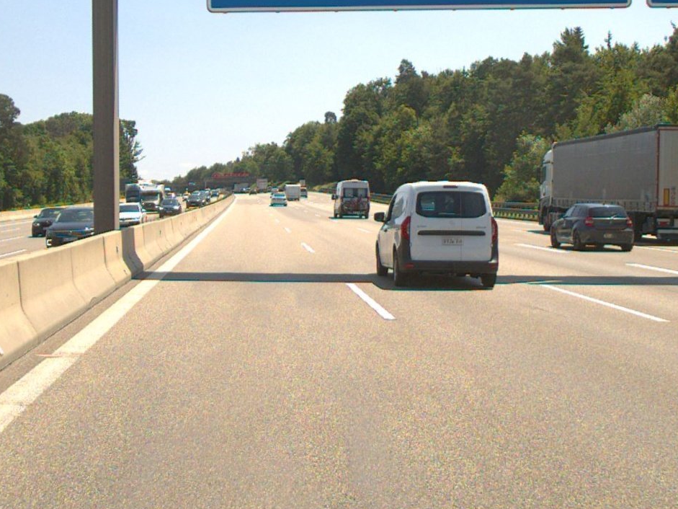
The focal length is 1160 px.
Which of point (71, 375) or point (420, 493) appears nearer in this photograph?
point (420, 493)

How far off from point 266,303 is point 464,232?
4.08m

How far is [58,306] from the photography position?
13447 mm

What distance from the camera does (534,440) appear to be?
749 centimetres

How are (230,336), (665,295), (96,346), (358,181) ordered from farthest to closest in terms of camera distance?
(358,181)
(665,295)
(230,336)
(96,346)

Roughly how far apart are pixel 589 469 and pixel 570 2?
63.5 feet

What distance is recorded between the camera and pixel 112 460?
673 cm

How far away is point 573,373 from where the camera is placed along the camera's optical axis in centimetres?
1040

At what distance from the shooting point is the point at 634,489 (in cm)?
634

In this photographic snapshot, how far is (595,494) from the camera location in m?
6.18

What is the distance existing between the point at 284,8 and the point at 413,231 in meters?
7.15

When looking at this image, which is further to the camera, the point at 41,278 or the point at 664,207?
the point at 664,207

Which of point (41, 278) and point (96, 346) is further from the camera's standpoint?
point (41, 278)

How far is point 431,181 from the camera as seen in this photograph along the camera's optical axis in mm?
19175

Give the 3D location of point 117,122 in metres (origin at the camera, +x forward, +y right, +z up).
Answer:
(24.71, -4.76, 2.70)

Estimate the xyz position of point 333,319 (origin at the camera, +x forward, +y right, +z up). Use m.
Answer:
(14.61, -0.06, -0.77)

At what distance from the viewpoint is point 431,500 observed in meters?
6.02

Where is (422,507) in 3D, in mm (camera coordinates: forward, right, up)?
(5801, 408, -1180)

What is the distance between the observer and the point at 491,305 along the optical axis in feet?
54.5

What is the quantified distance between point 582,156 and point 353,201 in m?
29.6

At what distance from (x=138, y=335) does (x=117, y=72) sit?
13319 mm

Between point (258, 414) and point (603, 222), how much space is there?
90.1 ft

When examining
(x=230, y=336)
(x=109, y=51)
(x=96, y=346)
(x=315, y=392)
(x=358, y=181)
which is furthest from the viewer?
(x=358, y=181)
